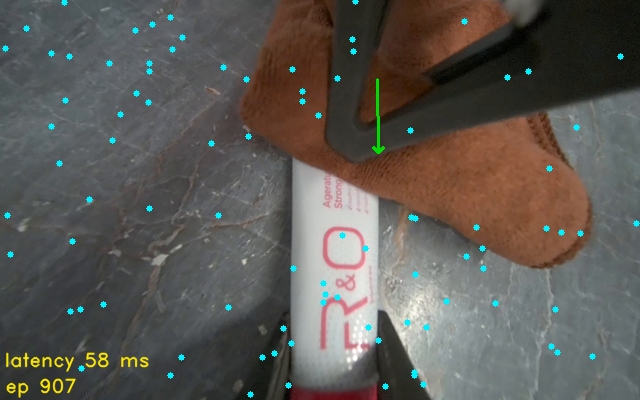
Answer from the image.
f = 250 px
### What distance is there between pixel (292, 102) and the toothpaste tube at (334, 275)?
0.057 m

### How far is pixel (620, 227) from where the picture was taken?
0.141 m

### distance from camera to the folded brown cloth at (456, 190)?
0.083 m

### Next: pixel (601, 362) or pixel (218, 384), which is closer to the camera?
pixel (218, 384)

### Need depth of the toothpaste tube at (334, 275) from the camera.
0.082 m

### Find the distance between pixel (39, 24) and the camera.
0.119 m

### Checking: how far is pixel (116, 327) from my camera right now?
0.092 m

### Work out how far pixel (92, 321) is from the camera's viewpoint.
0.091 m

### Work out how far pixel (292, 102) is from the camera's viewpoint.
0.086 m

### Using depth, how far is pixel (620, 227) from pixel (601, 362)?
0.078 m

